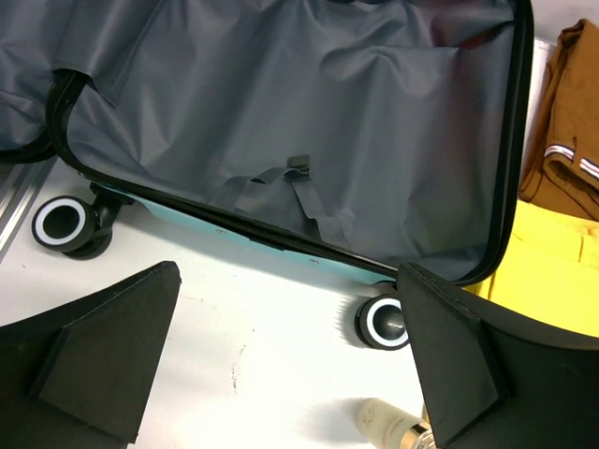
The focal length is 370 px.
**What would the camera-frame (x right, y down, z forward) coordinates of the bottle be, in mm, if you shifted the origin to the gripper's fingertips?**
(76, 142, 139)

